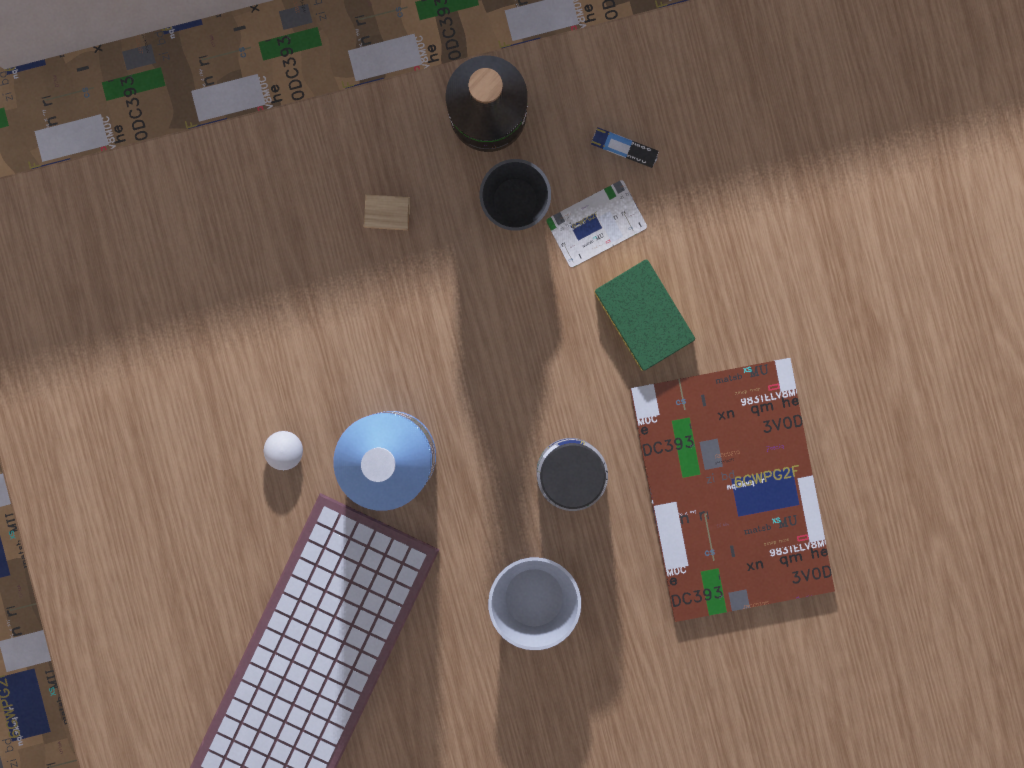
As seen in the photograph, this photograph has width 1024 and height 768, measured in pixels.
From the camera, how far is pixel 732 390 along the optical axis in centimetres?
301.3

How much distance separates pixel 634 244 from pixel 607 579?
0.331m

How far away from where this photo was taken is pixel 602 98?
3025mm

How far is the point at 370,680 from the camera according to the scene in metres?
3.013

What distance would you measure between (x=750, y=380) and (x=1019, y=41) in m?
0.427

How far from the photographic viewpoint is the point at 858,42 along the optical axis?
3.025m

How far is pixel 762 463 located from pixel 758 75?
0.382 m

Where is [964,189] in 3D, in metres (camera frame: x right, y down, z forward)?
(0.446, -0.192, 3.025)

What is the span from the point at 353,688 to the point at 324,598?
9.3 cm

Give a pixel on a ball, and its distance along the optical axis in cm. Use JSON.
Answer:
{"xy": [283, 450], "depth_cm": 298.8}

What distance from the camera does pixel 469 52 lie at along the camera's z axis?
3.846m

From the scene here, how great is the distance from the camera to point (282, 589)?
3.013 meters

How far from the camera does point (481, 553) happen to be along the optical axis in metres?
3.027

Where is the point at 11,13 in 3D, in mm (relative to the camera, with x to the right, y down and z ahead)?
(-557, -413, 3420)

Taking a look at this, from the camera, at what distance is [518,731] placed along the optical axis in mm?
3027

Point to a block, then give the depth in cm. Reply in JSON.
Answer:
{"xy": [386, 212], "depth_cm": 300.8}
